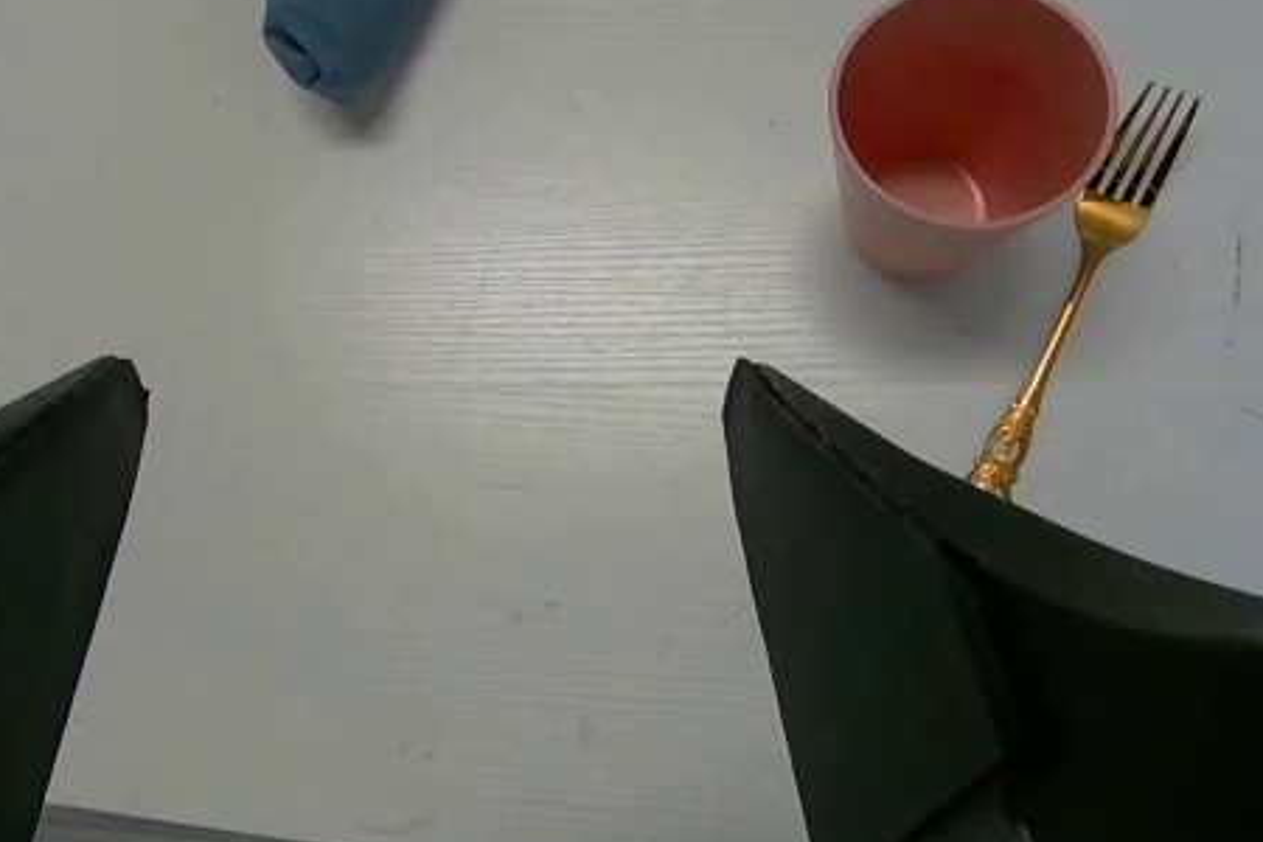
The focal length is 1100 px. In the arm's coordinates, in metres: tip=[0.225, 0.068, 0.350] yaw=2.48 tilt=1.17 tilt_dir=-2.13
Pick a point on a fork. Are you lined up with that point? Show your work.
Fork: at (1124, 192)
Where the gripper would land, going straight down: (657, 512)
Gap right in the picture ≈ 0.197 m
Gap up in the picture ≈ 0.127 m
Picture right, in the arm's axes = (cos(yaw), sin(yaw)) = (cos(2.48), sin(2.48)) = (-0.789, 0.614)
Picture up, in the arm's axes = (-sin(yaw), cos(yaw)) = (-0.614, -0.789)
Move = gap right · picture right + gap up · picture up = 0.197 · (-0.789, 0.614) + 0.127 · (-0.614, -0.789) = (-0.233, 0.021) m
New position = tip + move = (0.225, 0.068) + (-0.233, 0.021) = (-0.008, 0.089) m
Length of the move = √((-0.233)² + 0.021²) = 0.234 m
Lined up (within 0.02 m)? 0.234 ≥ 0.02, so no
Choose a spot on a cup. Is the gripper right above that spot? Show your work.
Cup: at (972, 91)
Where the gripper would land, going straight down: (657, 512)
Gap right in the picture ≈ 0.130 m
Gap up in the picture ≈ 0.151 m
Picture right, in the arm's axes = (cos(yaw), sin(yaw)) = (cos(2.48), sin(2.48)) = (-0.789, 0.614)
Picture up, in the arm's axes = (-sin(yaw), cos(yaw)) = (-0.614, -0.789)
Move = gap right · picture right + gap up · picture up = 0.130 · (-0.789, 0.614) + 0.151 · (-0.614, -0.789) = (-0.195, -0.039) m
New position = tip + move = (0.225, 0.068) + (-0.195, -0.039) = (0.030, 0.029) m
Length of the move = √((-0.195)² + (-0.039)²) = 0.199 m
Lined up (within 0.02 m)? 0.199 ≥ 0.02, so no
